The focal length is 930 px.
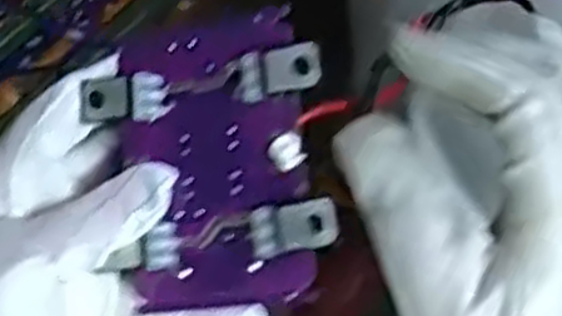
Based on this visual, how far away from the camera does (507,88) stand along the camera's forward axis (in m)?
0.29

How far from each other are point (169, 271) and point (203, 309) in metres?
0.02

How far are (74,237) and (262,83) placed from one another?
0.08 m

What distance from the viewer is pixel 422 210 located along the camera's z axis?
291mm

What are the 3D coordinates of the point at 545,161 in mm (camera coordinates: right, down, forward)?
(79, 1, 286)

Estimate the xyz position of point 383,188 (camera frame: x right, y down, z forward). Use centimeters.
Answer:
(3.2, 1.0, 29.4)

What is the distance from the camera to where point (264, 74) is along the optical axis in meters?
0.31

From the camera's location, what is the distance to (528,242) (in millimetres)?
284

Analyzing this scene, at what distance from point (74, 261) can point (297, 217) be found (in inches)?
2.90

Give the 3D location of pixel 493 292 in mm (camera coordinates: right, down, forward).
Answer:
(63, 40, 283)

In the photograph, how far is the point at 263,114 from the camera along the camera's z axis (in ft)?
1.02

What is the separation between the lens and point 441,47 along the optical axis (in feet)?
0.97

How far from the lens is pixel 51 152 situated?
0.32 m

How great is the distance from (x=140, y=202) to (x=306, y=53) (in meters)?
0.07

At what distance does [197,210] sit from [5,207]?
65 millimetres

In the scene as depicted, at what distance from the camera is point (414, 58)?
0.30m

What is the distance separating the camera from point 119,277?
326mm

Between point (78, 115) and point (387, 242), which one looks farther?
point (78, 115)
